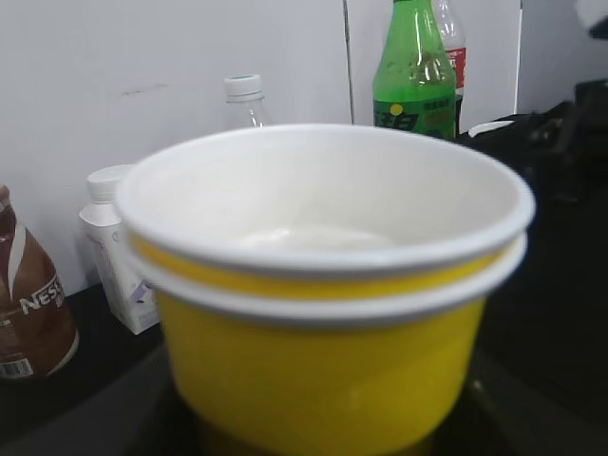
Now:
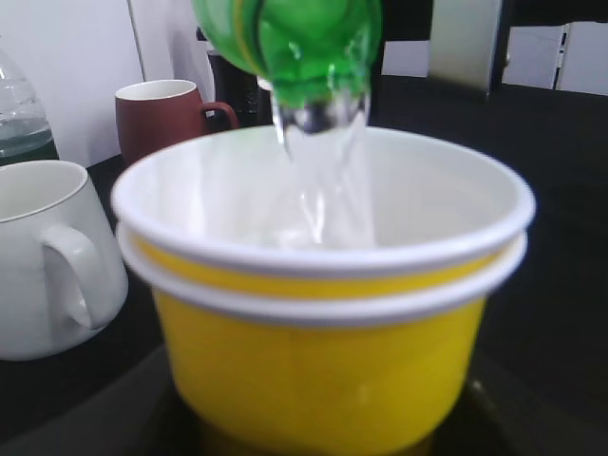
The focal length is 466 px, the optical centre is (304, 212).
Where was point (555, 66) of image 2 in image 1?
out of view
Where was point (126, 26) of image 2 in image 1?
[345, 78]
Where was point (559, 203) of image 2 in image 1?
out of view
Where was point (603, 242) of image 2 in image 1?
out of view
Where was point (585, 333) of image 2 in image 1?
out of view
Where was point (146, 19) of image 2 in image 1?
[361, 72]
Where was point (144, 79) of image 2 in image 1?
[353, 124]
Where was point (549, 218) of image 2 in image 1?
out of view
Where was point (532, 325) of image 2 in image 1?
out of view
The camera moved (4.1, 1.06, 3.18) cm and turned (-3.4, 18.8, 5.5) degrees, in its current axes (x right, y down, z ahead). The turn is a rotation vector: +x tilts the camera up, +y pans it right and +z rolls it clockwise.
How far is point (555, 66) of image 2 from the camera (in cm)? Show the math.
Same point in image 1: out of view, so can't triangulate
Depth ≈ 64.8 cm
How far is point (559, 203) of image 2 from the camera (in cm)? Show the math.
Same point in image 1: out of view, so can't triangulate
Depth ≈ 37.6 cm
